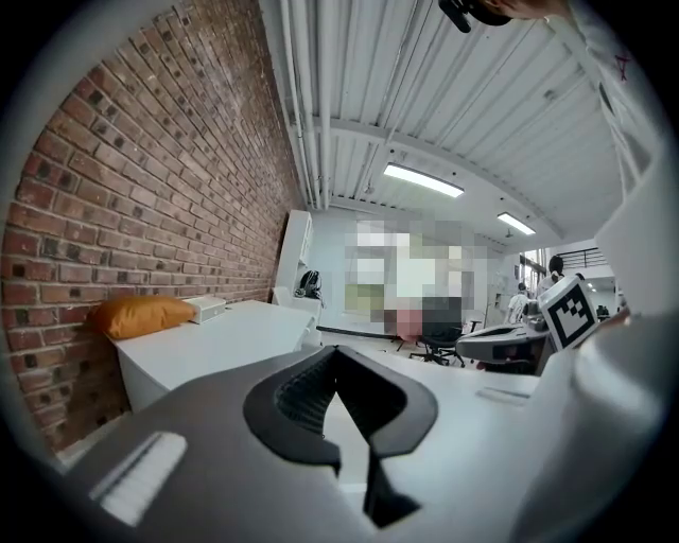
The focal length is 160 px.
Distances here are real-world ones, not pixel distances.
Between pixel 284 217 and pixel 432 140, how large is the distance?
218.2cm

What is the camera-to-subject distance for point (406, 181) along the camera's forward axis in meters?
2.45

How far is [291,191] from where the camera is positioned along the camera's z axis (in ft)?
6.76

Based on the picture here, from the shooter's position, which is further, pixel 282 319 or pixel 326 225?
pixel 326 225

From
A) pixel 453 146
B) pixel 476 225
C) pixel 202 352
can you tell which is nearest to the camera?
pixel 202 352

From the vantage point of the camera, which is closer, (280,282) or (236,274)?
(236,274)

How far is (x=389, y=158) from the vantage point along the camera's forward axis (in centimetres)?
197.6

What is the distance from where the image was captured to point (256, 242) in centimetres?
138.5

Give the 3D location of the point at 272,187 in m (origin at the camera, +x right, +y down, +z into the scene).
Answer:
(-0.630, -0.833, 1.443)

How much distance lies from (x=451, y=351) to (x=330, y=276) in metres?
2.71

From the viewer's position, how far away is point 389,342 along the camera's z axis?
3.04m

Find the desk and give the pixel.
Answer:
(228, 334)

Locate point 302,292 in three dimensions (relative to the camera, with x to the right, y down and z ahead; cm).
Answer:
(-44.9, 30.7, 219.3)

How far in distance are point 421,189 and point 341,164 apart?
1.52 meters

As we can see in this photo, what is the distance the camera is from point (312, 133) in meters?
1.37

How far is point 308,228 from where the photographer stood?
220.9cm

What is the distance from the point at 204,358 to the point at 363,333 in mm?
3247

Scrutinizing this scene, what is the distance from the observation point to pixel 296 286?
2.60m
